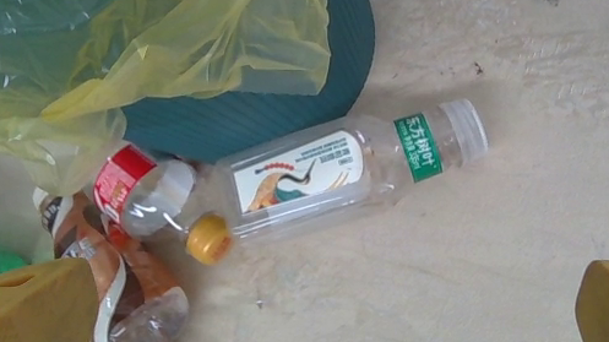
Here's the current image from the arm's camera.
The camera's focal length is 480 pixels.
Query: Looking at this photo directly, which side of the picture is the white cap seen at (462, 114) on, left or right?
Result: Right.
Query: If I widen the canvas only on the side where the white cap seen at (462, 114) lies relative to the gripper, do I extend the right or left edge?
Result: Right.
